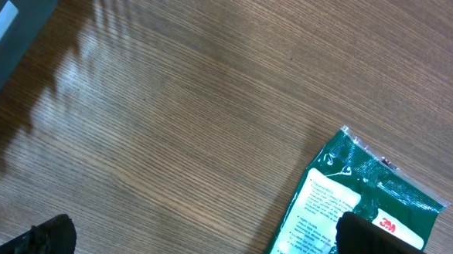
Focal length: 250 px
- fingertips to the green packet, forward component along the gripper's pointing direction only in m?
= 0.118
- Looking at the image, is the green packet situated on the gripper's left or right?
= right
